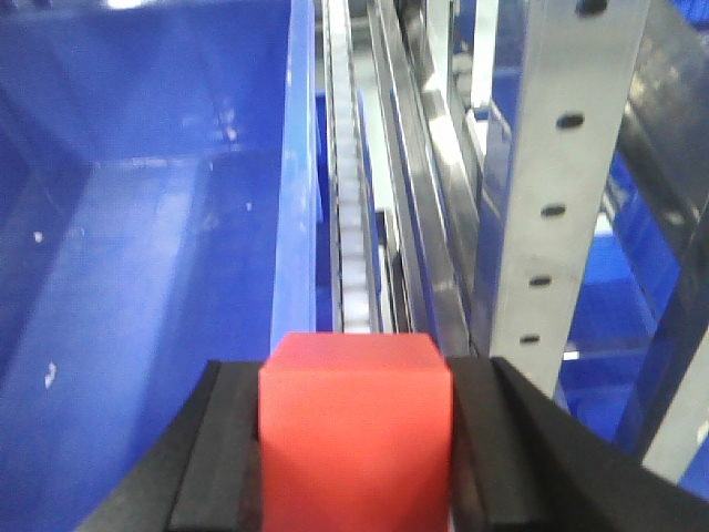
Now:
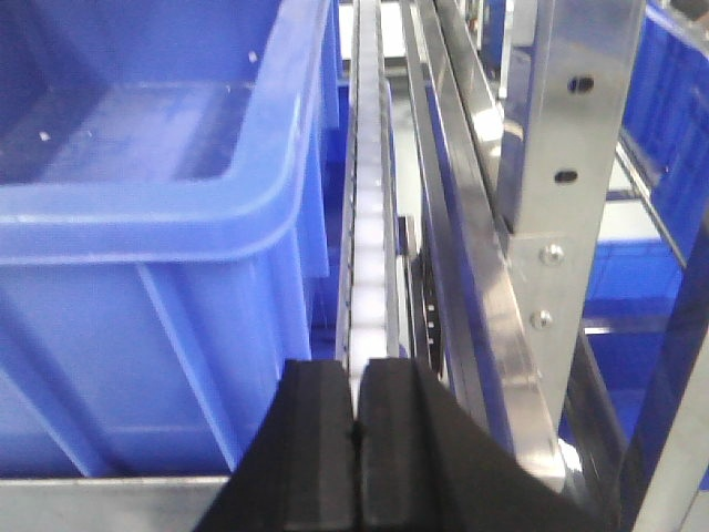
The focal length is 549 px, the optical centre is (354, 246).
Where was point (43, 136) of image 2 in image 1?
[37, 237]
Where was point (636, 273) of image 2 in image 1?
[603, 258]
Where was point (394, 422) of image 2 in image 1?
on the gripper
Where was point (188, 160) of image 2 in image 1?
[185, 261]
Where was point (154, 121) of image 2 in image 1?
[144, 211]
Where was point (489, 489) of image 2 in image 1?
on the gripper
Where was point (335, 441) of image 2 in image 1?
on the gripper
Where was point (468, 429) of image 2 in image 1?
on the gripper
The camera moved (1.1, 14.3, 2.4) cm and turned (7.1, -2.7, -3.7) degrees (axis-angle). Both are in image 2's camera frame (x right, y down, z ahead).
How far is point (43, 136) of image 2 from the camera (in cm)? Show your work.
In image 1: (37, 237)
Lens distortion: small
Without the rotation = (37, 237) rotated by (-7.1, 2.7, 3.7) degrees = (69, 285)
Shift in y = 285 - 136 = 149 px
Pixels from centre = 285 - 246 = 39 px
Depth = (focal length * move down - pixels from centre * move ahead) / shift = (549 * 14.3 - 39 * 2.4) / 149 = (7850.7 - 93.6) / 149 = 7757.1 / 149 = 52.1 cm
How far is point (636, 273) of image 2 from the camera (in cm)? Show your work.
In image 1: (603, 258)
Lens distortion: small
Without the rotation = (603, 258) rotated by (-7.1, 2.7, 3.7) degrees = (635, 345)
Shift in y = 345 - 273 = 72 px
Pixels from centre = 345 - 246 = 99 px
Depth = (focal length * move down - pixels from centre * move ahead) / shift = (549 * 14.3 - 99 * 2.4) / 72 = (7850.7 - 237.6) / 72 = 7613.1 / 72 = 105.7 cm
